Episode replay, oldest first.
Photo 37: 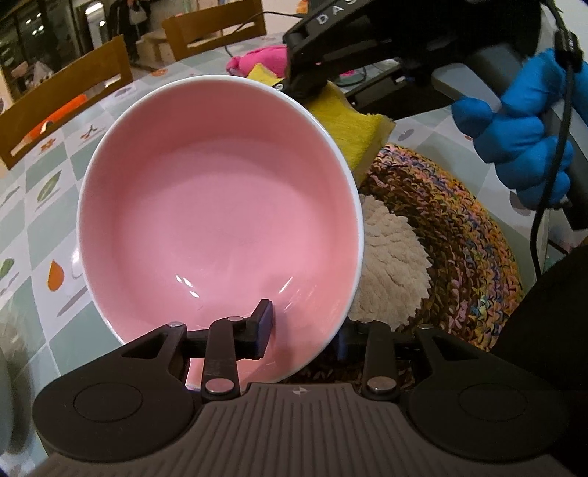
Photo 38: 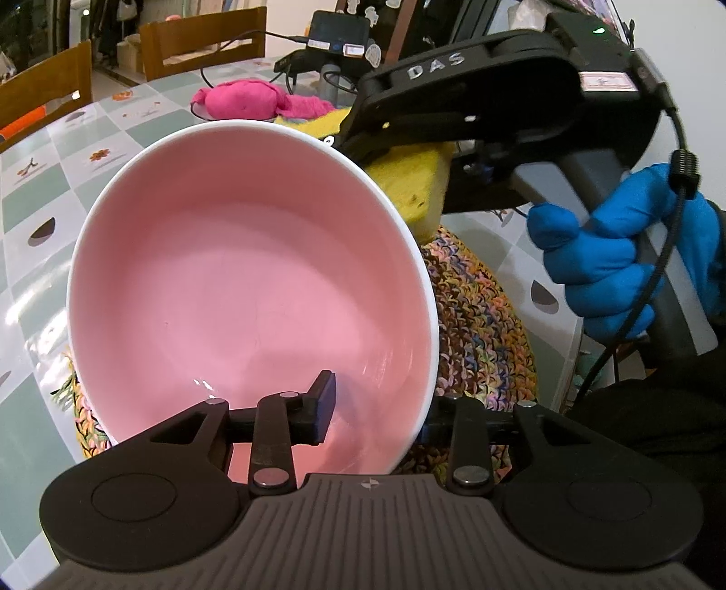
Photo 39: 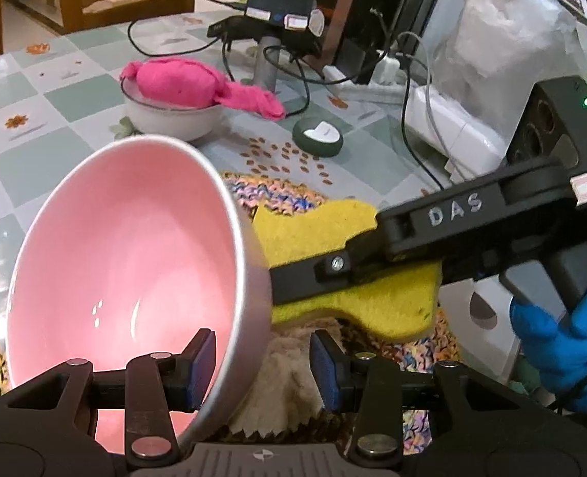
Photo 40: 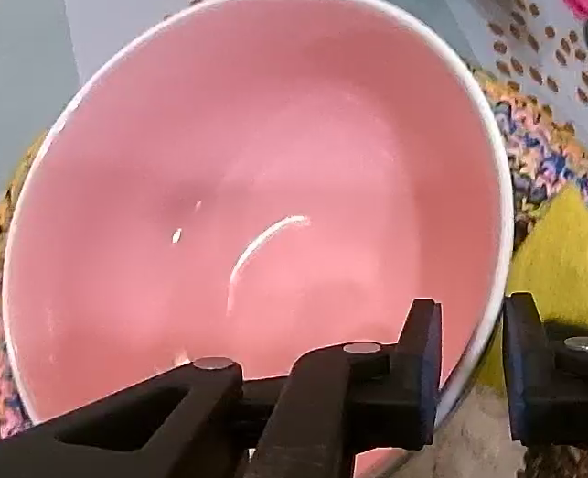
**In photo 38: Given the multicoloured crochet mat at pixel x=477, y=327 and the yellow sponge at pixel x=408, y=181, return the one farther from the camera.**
The multicoloured crochet mat

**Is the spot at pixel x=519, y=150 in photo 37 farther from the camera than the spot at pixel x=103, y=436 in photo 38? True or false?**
False

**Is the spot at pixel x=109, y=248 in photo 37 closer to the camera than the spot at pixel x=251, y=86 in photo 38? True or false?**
True

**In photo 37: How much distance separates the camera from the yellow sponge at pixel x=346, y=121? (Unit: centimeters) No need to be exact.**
13 centimetres

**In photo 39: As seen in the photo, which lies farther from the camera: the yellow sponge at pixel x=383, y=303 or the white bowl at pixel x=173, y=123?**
The white bowl

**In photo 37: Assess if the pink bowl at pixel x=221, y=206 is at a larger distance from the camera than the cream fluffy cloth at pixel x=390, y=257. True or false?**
False

